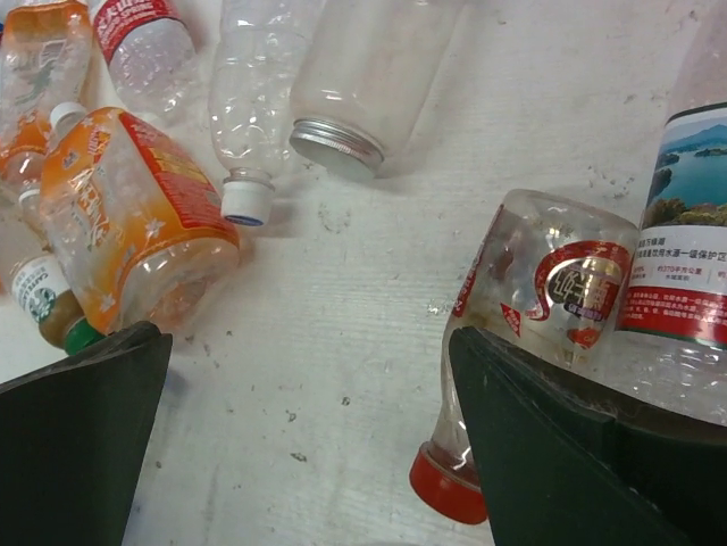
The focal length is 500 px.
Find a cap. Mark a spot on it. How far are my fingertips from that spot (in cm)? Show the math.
Where the fingertips would meet: at (307, 333), depth: about 14.9 cm
Cap: at (443, 491), depth: about 21.9 cm
Ahead = object depth - fingertip depth = 21.9 - 14.9 = 7.0 cm
Right of the fingertips: about 5.9 cm
Down from the fingertips: about 8.0 cm
Straight-line distance = sqrt(ahead^2 + right^2 + down^2) = sqrt(7.0^2 + 5.9^2 + 8.0^2) = 12.2 cm
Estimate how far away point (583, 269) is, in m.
0.195
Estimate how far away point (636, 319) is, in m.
0.191
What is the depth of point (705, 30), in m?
0.210
